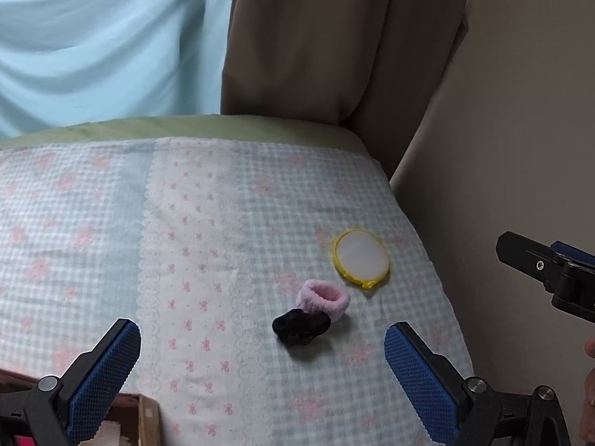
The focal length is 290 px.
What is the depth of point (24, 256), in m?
0.40
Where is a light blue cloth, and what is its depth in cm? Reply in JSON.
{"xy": [149, 50], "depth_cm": 70.0}
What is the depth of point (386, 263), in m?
0.49
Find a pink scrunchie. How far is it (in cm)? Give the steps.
Location: (319, 295)
Edge pixels: (299, 290), (347, 307)
Size in the image = √((347 − 299)² + (307 − 290)²) = 51 px
True size ≈ 7.3 cm
Distance = focal length × true size ÷ size in the image = 290 × 7.3 ÷ 51 = 41.5 cm
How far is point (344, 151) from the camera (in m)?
0.68
